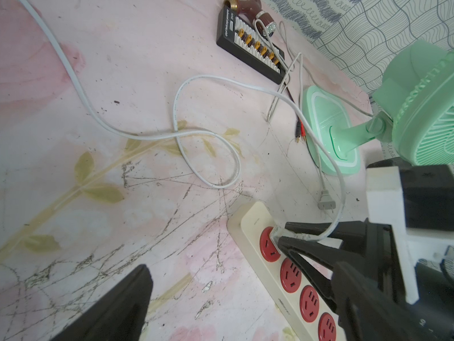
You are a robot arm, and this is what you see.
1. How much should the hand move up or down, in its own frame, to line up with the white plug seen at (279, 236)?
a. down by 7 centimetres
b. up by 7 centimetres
a
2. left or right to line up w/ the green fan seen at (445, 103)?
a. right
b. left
a
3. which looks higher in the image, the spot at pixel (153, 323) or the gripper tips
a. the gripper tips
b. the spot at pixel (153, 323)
a
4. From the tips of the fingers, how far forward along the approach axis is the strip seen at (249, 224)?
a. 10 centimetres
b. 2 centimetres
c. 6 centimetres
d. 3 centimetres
a
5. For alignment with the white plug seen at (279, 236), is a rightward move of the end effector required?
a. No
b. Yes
b
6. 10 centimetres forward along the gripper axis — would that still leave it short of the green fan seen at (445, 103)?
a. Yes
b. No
a
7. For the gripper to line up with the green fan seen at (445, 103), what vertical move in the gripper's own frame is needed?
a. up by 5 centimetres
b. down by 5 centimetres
a
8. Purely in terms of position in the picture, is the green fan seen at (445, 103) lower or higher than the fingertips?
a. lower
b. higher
b
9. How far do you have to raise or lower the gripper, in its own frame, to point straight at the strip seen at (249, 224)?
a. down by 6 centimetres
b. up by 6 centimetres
a
